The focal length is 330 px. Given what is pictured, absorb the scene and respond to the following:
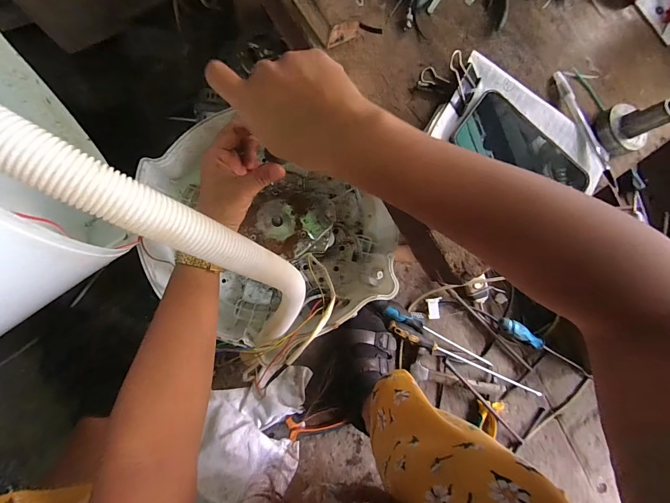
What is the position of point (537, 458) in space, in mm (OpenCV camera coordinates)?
(449, 459, 721)

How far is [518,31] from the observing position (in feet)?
1.266

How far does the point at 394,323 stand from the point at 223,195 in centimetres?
44.3

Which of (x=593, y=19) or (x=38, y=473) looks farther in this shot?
(x=38, y=473)

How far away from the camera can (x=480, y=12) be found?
0.377 meters

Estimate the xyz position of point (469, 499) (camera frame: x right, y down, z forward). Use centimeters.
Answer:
(9.1, 16.9, 22.2)

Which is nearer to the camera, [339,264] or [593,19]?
[593,19]

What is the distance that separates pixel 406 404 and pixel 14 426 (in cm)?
70.4

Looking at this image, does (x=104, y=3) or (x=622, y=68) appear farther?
(x=104, y=3)

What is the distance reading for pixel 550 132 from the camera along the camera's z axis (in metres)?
0.376

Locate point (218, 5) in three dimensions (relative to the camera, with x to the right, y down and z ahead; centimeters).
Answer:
(-22.8, -48.0, 63.6)

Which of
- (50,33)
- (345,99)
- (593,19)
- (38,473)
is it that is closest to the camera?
(345,99)

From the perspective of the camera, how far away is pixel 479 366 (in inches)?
27.61

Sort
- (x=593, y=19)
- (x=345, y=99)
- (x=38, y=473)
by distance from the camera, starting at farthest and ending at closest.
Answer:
(x=38, y=473)
(x=593, y=19)
(x=345, y=99)

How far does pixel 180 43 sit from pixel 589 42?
661 millimetres

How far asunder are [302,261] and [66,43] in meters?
0.512

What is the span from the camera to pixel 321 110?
0.223 m

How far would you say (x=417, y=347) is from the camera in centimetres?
66.8

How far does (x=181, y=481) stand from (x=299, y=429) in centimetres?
40.4

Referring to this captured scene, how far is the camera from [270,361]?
519mm

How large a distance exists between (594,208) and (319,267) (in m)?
0.453

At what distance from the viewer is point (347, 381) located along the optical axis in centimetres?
64.7

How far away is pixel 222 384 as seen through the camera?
0.625 metres
